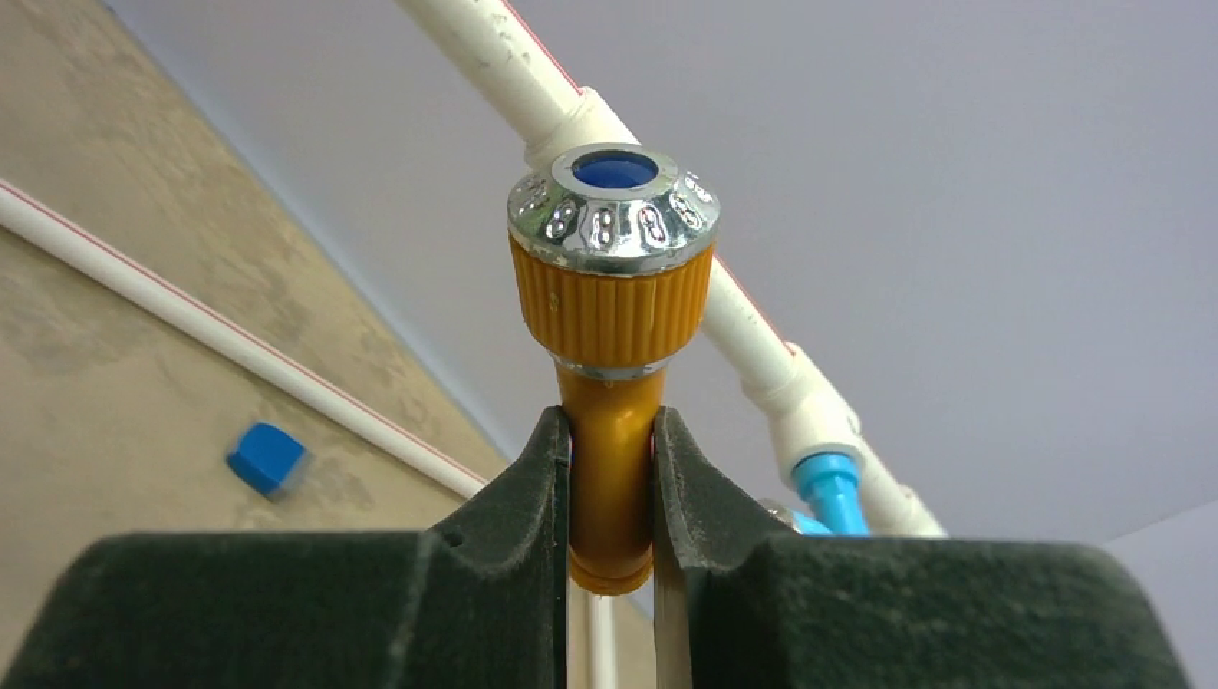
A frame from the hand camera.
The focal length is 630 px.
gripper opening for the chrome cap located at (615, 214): 36mm.
